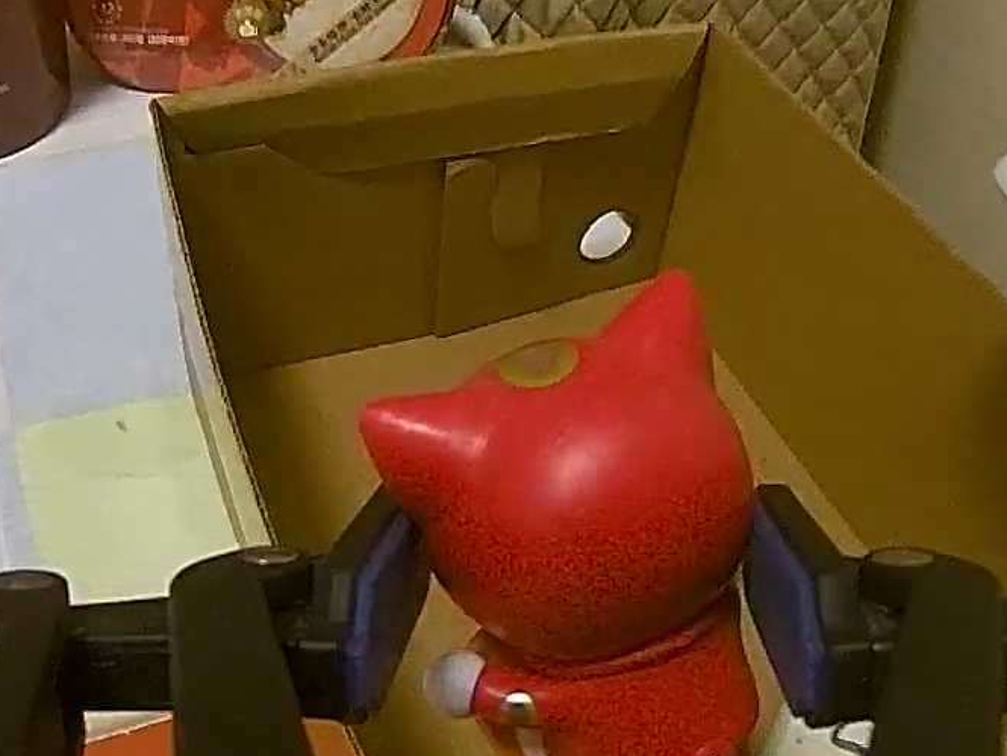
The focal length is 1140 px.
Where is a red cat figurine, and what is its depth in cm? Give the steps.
Location: (574, 490)
Edges: (447, 590), (752, 509)
Span in the image = √((752 − 447)² + (590 − 509)²) = 316 px
Real span ≈ 3.9 cm
Distance from the camera = focal length × real span ÷ span in the image = 1140 × 3.9 ÷ 316 = 14.1 cm
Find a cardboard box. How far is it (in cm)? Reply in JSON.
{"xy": [373, 231], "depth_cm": 40.9}
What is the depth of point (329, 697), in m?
0.103
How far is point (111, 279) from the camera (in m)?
0.456
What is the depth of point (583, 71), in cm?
40.6
